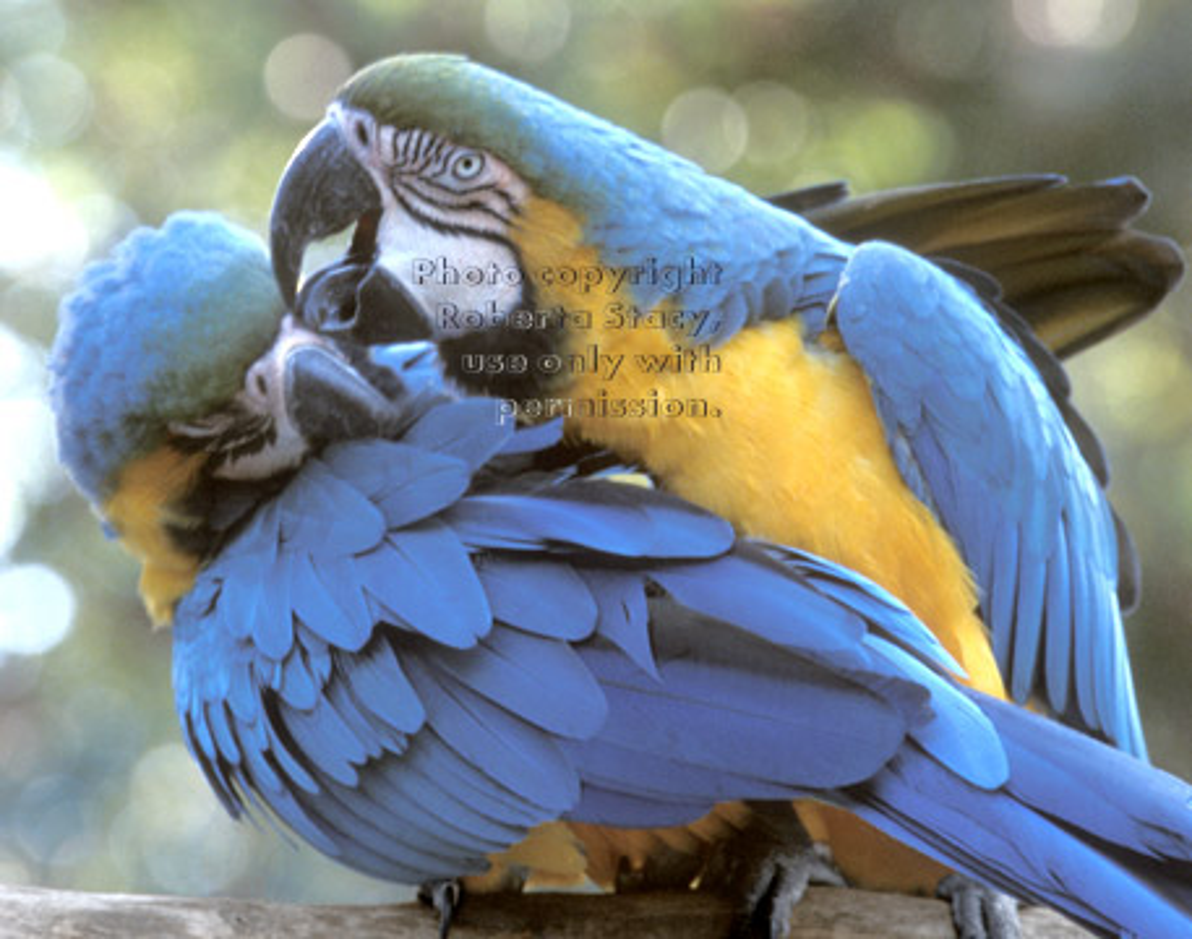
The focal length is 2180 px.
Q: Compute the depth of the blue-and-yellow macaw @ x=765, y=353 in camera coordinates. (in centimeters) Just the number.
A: 88.2
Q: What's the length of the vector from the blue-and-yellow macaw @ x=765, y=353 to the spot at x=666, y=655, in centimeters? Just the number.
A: 15.1
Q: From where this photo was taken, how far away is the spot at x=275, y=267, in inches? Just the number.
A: 35.7
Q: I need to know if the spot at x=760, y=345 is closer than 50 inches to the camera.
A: yes
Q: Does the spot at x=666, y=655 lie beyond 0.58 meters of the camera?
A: yes
